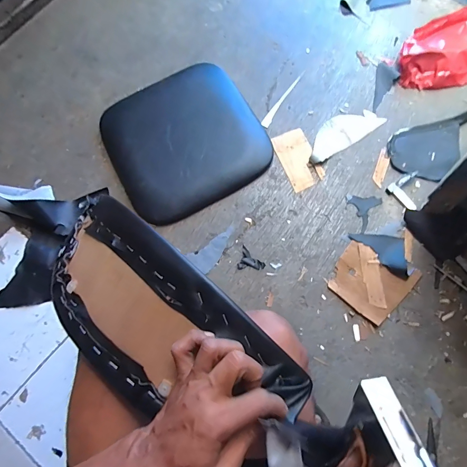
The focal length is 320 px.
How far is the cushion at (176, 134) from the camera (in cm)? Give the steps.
Edges: (119, 179), (253, 112)
Real size ~ 36.9 cm
Size in pixels = sqrt((253 - 119)**2 + (179 - 112)**2) = 150 px
Depth = focal length * real size / size in pixels = 320 * 36.9 / 150 = 78.7 cm
